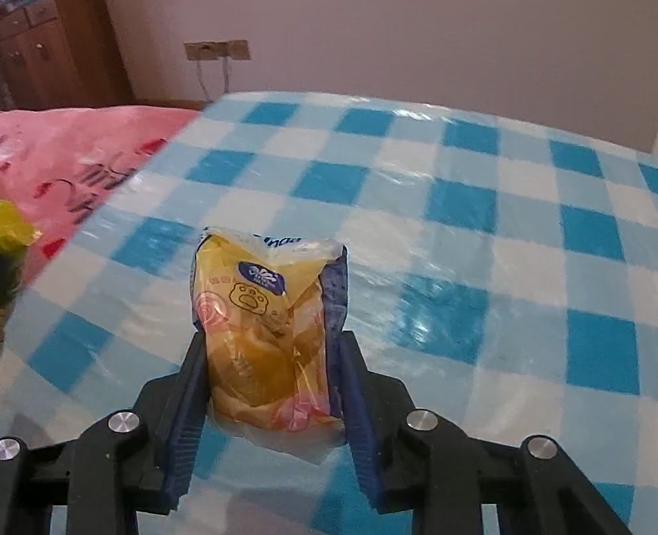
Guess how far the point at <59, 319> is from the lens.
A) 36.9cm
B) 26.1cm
B) 26.1cm
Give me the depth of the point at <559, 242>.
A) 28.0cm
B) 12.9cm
A) 28.0cm
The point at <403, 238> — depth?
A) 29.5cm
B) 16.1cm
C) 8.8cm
A) 29.5cm
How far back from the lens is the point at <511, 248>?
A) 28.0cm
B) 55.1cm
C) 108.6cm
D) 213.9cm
A) 28.0cm
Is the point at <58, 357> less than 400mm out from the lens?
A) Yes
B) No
A) Yes
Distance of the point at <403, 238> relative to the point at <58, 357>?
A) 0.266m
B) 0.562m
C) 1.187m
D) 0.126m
A) 0.266m
